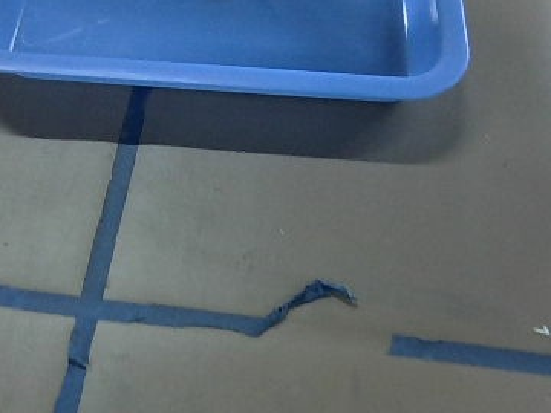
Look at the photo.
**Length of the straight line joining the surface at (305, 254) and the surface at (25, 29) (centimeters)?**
approx. 20.8 cm

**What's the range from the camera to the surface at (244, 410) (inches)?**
approx. 11.6 in

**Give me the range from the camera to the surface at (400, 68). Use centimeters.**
approx. 40.2 cm

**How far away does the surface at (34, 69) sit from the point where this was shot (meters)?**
approx. 0.344 m

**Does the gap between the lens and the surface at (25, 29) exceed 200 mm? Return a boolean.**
true

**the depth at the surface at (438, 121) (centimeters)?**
approx. 38.6 cm

